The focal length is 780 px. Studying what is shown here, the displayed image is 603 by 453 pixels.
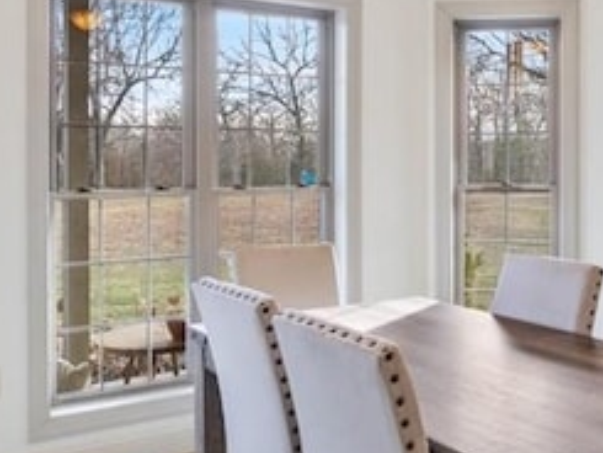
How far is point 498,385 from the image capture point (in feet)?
6.33

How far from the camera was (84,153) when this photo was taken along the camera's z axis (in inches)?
140

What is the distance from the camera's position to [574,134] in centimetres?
391

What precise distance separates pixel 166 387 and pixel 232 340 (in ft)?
5.85

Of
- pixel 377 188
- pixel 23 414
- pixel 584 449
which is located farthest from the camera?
pixel 377 188

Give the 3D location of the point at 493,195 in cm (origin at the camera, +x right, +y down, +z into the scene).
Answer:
(106, -17, 416)

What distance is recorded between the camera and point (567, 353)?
7.23ft

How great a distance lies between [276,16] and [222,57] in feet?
1.24

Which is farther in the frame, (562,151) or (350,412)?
(562,151)

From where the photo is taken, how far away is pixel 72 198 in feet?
11.5

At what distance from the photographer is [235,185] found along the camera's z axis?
388 centimetres

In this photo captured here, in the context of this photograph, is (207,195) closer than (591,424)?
No

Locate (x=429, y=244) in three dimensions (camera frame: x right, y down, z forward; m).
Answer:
(0.71, 0.10, 4.21)

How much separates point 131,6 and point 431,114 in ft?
5.29

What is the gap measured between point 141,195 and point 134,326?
0.60 metres

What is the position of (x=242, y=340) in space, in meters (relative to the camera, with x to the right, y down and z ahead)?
(-0.14, 0.29, 2.03)

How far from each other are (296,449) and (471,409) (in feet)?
1.51

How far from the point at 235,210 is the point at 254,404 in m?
1.89

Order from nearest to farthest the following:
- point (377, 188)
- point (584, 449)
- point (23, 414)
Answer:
point (584, 449), point (23, 414), point (377, 188)

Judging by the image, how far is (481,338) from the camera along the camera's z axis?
2.41 m

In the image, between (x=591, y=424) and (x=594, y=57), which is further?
(x=594, y=57)

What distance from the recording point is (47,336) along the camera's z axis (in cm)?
341

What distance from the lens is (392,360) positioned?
1475 mm
